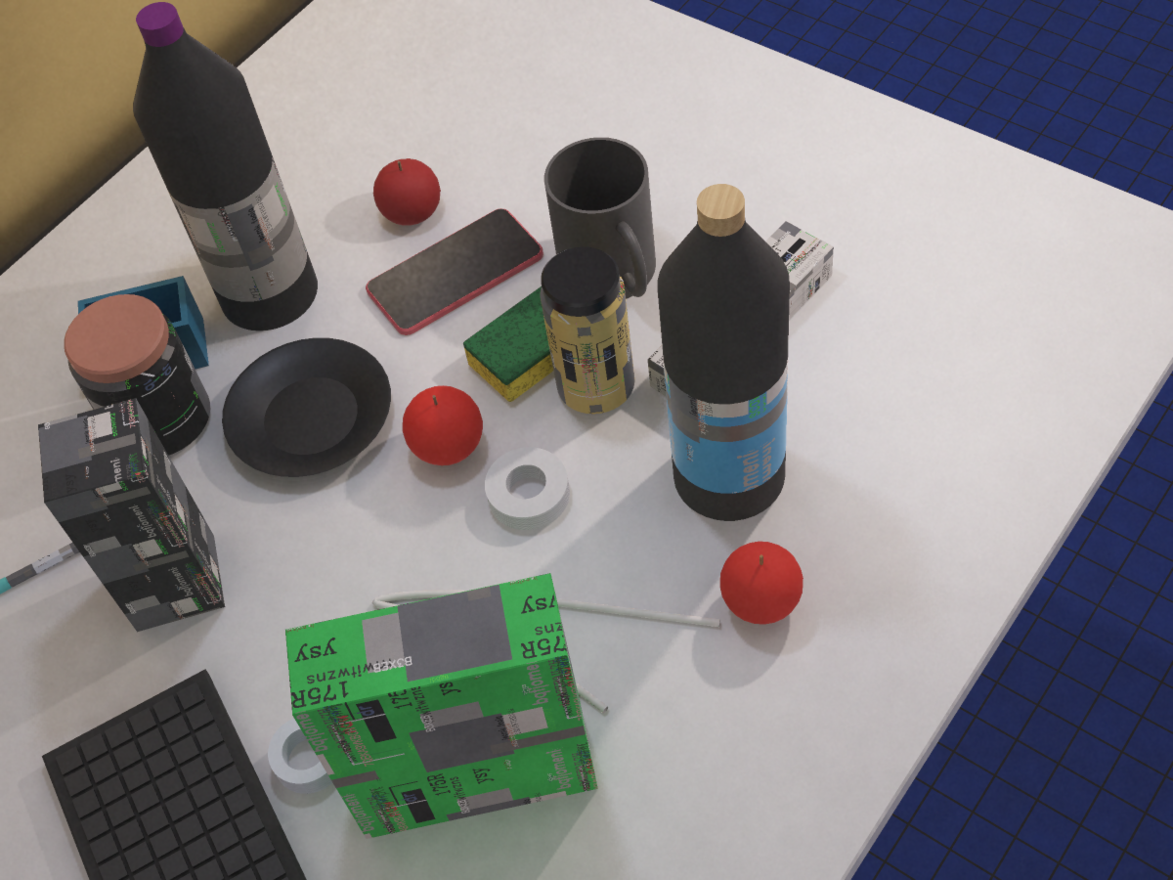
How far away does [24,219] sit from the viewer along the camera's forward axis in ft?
4.724

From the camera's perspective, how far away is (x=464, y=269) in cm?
135.3

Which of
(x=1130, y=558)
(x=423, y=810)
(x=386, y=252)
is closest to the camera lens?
(x=423, y=810)

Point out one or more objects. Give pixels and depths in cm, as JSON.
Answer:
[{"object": "sponge", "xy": [512, 349], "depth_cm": 126.9}, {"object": "bottle", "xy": [725, 361], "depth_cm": 102.5}]

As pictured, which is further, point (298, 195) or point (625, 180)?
point (298, 195)

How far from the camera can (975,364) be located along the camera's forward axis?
49.40 inches

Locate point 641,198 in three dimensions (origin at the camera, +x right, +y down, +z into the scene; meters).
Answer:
(0.045, -0.196, 1.250)

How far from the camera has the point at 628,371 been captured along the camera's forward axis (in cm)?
123.6

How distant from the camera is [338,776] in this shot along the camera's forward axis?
0.984m

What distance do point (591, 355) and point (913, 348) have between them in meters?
0.277

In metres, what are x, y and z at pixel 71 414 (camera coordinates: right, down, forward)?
(-0.438, -0.022, 1.313)

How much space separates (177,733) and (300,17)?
795 millimetres

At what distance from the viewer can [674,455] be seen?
3.826 ft

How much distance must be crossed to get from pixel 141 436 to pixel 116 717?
222 mm

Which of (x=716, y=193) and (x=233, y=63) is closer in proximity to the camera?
(x=716, y=193)

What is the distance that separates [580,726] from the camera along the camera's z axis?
990 mm

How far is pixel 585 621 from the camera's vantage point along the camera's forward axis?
3.790 feet

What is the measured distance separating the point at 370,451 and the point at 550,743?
35.5 cm
